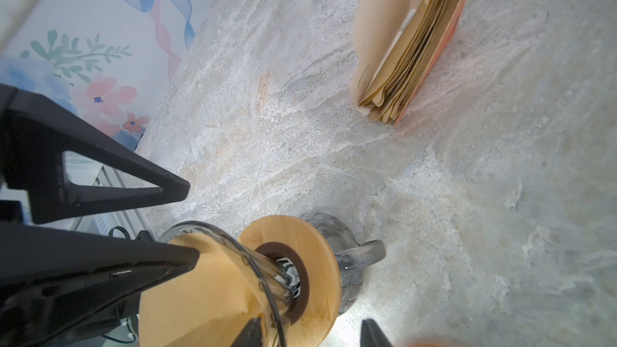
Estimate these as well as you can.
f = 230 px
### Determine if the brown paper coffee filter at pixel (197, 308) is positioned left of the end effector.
yes

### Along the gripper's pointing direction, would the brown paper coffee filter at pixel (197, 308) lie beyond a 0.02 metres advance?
yes

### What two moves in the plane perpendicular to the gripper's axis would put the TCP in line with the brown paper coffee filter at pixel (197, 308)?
left by 0.074 metres and down by 0.042 metres

